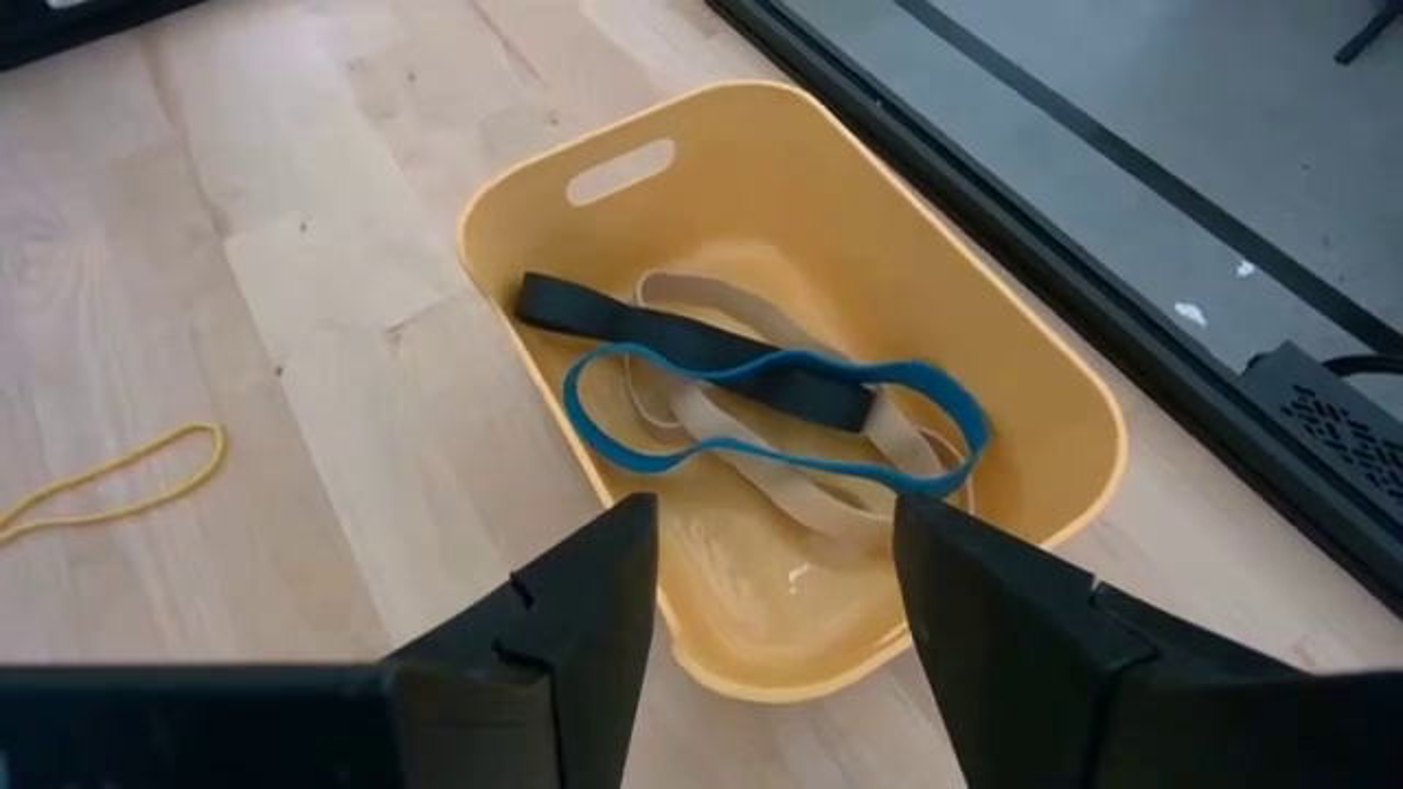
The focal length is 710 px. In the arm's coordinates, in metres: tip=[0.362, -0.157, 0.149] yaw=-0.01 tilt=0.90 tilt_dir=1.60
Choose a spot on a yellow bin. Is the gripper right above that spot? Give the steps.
Yellow bin: at (768, 207)
Going straight down, the gripper lands at: (762, 673)
Offset right in the image ≈ 0.010 m
Offset up in the image ≈ 0.189 m
Image right, in the arm's axes = (cos(yaw), sin(yaw)) = (cos(-0.01), sin(-0.01)) = (1.000, -0.010)
Image up, in the arm's axes = (-sin(yaw), cos(yaw)) = (0.010, 1.000)
Move = offset right × image right + offset up × image up = 0.010 × (1.000, -0.010) + 0.189 × (0.010, 1.000) = (0.012, 0.189) m
Goal = tip + move = (0.362, -0.157) + (0.012, 0.189) = (0.374, 0.032) m
Distance to move = √(0.012² + 0.189²) = 0.189 m
Lined up (within 0.02 m)? 0.189 ≥ 0.02, so no
